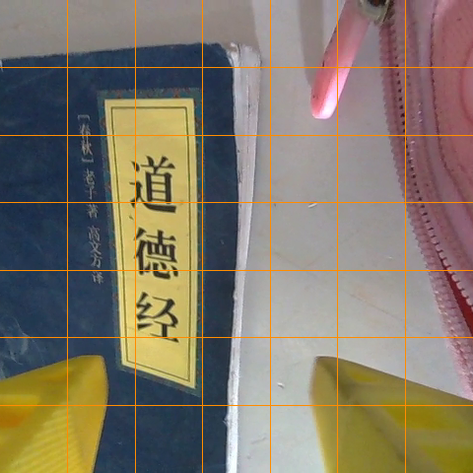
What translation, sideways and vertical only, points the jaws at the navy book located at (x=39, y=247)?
0.062 metres to the left, 0.005 metres up
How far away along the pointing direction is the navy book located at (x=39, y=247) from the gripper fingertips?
roughly 0.054 metres
